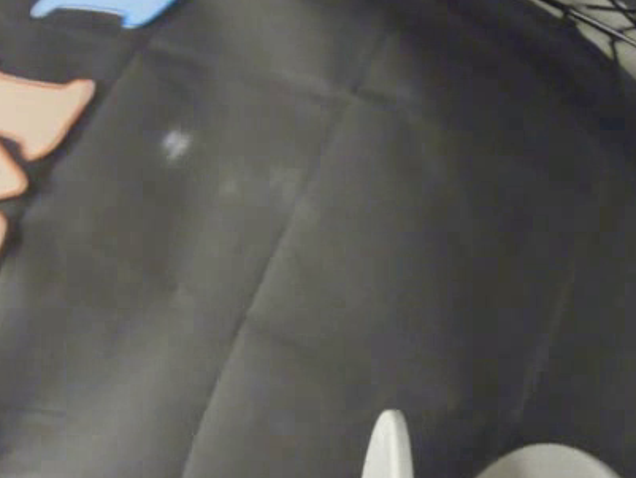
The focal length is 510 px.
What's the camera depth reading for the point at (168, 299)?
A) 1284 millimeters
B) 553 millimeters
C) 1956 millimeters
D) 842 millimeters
B) 553 millimeters
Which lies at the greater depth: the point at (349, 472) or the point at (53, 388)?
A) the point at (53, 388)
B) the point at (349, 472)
A) the point at (53, 388)
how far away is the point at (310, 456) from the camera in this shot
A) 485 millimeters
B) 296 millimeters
A) 485 millimeters
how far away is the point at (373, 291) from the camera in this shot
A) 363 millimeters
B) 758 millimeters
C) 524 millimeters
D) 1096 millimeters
C) 524 millimeters
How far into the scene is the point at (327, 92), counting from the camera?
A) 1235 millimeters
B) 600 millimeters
B) 600 millimeters
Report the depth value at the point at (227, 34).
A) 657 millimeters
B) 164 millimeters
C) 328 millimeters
A) 657 millimeters
